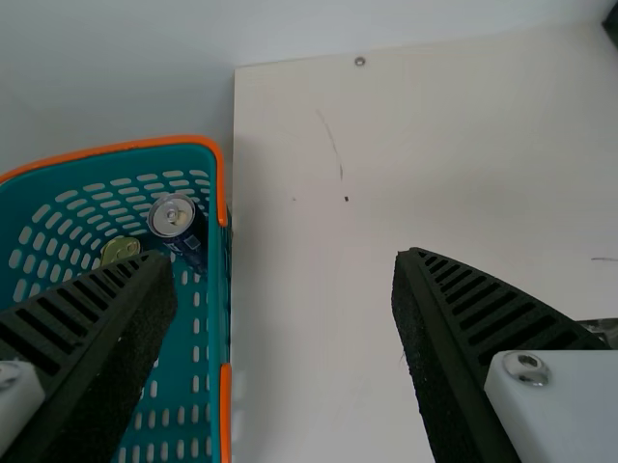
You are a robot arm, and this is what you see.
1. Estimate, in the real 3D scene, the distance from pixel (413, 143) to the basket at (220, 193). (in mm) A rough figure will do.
229
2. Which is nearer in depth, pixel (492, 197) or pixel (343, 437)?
pixel (343, 437)
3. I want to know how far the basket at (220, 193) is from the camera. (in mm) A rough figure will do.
356
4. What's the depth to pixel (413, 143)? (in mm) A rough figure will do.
436
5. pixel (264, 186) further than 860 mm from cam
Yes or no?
No
